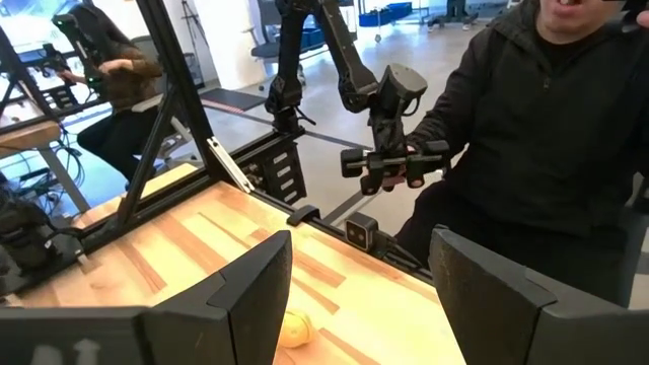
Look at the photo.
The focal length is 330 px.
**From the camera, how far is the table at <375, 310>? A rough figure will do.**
approx. 427 millimetres

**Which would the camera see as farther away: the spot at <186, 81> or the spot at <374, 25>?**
the spot at <374, 25>

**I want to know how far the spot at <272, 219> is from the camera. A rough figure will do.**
approx. 632 millimetres

